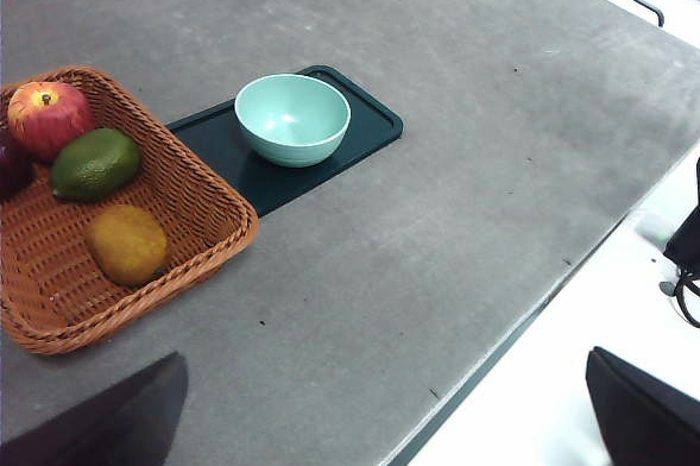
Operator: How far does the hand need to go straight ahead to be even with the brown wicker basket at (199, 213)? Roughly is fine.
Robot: 0.36 m
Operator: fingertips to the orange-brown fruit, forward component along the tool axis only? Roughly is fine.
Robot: 0.29 m
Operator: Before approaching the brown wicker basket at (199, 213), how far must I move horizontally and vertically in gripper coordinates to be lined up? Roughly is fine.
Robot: Left: 0.17 m, then down: 0.08 m
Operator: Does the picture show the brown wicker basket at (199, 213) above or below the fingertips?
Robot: Above
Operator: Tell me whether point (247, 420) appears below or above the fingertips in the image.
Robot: Below
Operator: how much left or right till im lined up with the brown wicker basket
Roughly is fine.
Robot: Left: 0.17 m
